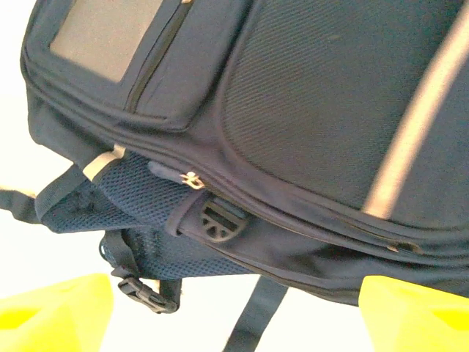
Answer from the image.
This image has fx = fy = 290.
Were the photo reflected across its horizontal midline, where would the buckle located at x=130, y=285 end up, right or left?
left
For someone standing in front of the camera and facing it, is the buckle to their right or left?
right
